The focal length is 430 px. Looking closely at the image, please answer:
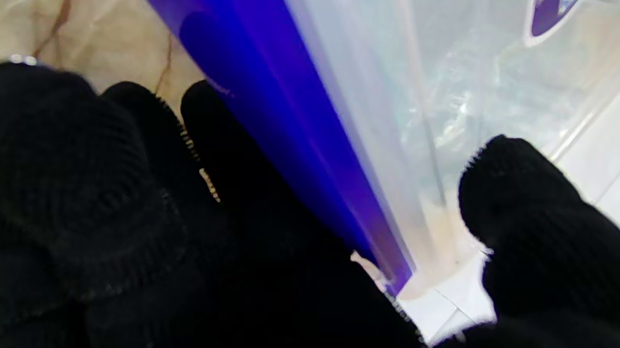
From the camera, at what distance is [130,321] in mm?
67

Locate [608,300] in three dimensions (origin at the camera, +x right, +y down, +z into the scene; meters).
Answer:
(0.047, 0.020, 0.074)

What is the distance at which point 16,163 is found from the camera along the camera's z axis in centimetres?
5.8

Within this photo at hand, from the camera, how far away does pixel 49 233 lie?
6.0 cm

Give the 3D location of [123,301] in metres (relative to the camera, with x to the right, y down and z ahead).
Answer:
(-0.030, 0.020, 0.068)

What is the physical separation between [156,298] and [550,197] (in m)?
0.078

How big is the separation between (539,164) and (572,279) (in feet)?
0.093

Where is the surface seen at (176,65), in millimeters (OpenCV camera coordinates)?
(-40, -33, 123)

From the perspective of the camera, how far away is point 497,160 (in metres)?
0.100

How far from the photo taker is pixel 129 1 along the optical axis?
104 mm

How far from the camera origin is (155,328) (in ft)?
0.224

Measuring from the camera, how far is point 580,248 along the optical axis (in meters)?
0.080

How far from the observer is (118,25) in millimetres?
106

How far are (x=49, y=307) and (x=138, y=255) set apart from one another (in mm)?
22

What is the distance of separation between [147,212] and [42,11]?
6.2 centimetres

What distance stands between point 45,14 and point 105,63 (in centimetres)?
1.9

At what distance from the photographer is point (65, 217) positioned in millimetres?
60

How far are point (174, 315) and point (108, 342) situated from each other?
11mm
